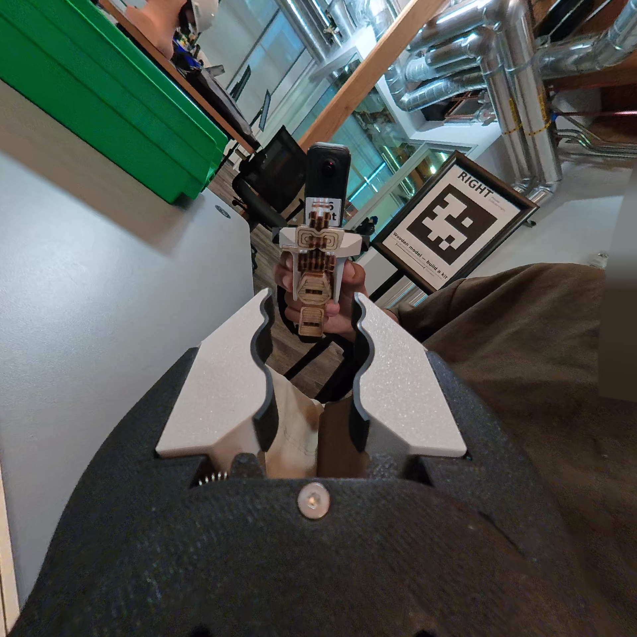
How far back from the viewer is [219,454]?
6.2cm

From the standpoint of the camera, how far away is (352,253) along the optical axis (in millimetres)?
197

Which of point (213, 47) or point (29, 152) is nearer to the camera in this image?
point (29, 152)

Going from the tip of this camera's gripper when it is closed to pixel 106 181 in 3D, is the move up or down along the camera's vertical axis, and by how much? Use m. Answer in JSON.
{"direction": "up", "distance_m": 0.129}

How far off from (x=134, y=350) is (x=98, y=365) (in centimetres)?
2.3

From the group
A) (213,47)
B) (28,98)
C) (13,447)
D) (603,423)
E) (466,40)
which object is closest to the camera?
(13,447)

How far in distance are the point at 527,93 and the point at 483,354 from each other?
9.200ft

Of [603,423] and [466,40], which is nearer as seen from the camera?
[603,423]

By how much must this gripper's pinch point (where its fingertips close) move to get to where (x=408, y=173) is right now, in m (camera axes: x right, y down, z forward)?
(1.224, -1.963, 3.480)

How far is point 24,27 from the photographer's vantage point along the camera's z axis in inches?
9.70

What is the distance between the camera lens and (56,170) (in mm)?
232

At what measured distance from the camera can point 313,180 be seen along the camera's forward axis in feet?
0.93

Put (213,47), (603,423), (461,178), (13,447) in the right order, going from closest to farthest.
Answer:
(13,447), (603,423), (461,178), (213,47)

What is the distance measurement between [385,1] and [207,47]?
3370 millimetres

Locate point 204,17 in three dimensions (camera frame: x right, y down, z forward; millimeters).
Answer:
(-509, -1346, 1194)

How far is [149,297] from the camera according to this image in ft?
0.68

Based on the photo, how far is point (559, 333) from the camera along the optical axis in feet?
0.86

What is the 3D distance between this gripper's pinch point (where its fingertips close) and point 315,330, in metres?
0.02

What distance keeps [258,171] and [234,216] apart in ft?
6.96

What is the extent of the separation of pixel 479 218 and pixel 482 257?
9.8cm

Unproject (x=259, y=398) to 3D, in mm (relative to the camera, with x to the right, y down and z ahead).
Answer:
(-16, 22, 75)

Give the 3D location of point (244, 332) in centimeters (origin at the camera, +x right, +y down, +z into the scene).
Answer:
(-2.8, 0.5, 10.0)

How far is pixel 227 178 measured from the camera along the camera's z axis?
421.9cm

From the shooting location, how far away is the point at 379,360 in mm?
89

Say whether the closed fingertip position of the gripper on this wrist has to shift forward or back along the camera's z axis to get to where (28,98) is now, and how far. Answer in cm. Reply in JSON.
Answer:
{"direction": "forward", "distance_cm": 12.4}

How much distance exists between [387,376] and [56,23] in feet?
1.39

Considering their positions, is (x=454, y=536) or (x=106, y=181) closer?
(x=454, y=536)
